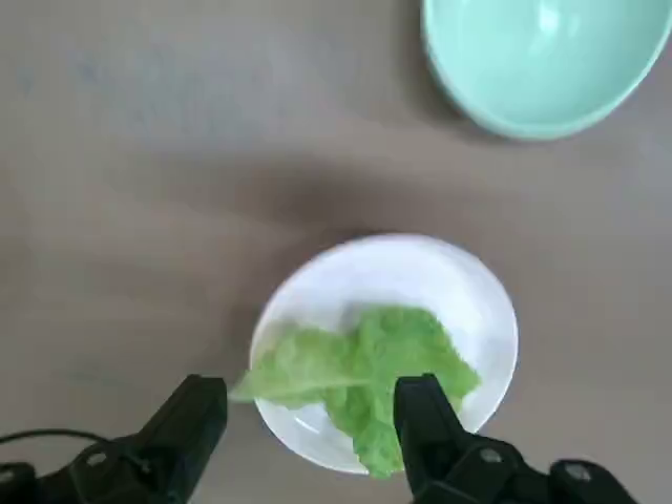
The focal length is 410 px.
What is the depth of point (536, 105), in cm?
22.3
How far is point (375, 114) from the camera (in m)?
0.24
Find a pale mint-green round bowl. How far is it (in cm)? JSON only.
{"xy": [538, 68], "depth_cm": 23.1}
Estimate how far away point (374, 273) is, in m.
0.27
